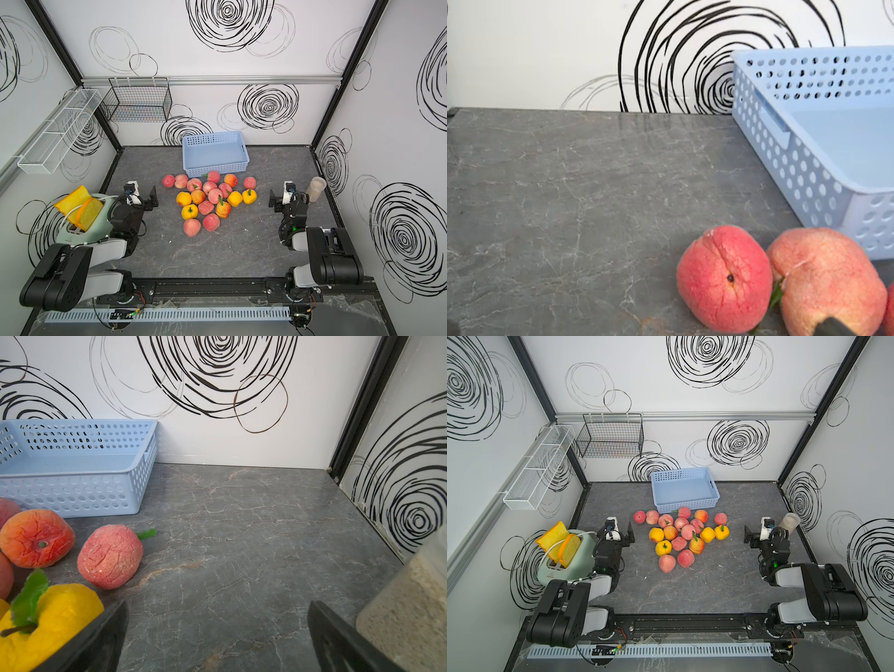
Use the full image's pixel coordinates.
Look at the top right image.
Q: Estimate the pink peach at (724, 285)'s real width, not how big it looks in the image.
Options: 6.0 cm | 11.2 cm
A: 6.0 cm
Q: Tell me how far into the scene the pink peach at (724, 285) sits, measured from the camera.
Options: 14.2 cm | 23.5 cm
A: 23.5 cm
